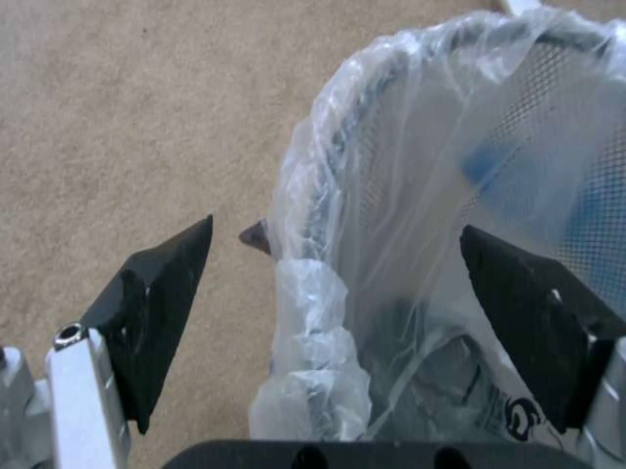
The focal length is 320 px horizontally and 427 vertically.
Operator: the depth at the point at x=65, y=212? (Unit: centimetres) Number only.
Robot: 41.3
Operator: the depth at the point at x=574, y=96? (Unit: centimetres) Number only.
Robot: 17.2
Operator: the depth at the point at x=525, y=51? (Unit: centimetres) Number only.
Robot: 16.5
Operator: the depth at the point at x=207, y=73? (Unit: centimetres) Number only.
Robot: 51.1
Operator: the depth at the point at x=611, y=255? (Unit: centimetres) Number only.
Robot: 18.7
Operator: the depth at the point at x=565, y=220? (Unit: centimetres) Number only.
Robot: 20.1
